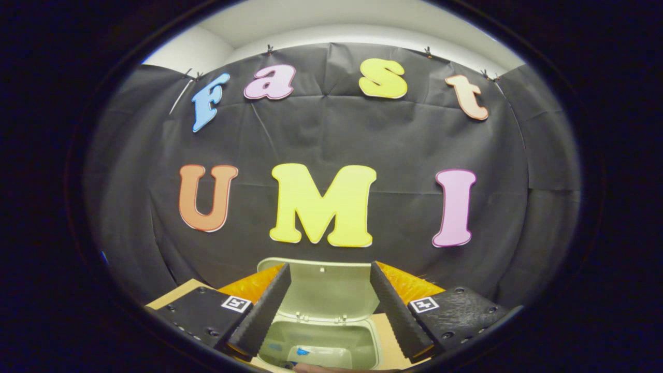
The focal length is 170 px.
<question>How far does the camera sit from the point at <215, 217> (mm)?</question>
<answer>Approximately 506 mm</answer>
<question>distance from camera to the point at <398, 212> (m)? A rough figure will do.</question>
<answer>Approximately 0.50 m</answer>
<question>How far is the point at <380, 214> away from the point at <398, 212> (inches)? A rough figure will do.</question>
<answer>Approximately 2 in</answer>
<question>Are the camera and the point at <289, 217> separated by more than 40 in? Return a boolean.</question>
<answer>False</answer>
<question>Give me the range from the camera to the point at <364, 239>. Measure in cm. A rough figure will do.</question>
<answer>Approximately 51 cm</answer>
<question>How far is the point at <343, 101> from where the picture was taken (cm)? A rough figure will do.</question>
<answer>Approximately 52 cm</answer>
